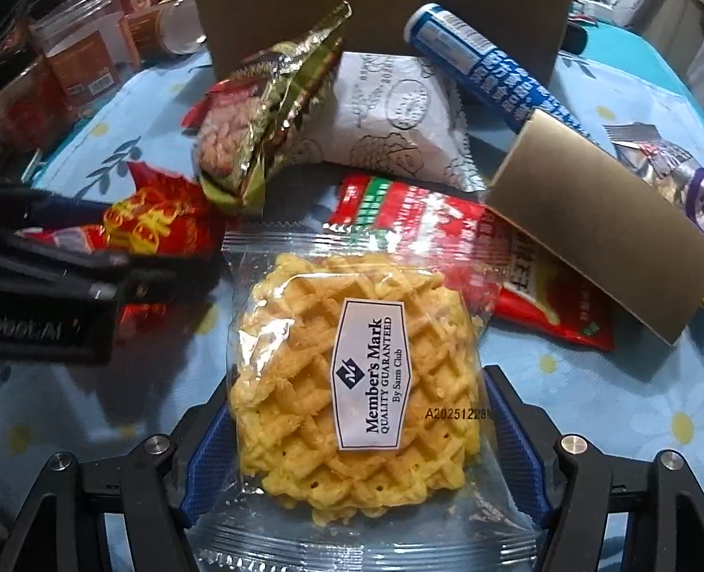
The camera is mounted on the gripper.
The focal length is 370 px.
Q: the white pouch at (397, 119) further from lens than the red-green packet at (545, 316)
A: yes
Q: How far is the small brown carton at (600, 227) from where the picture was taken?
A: 4.4 inches
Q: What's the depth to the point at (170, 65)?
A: 10.4 inches
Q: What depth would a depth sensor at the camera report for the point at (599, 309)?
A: 5.3 inches
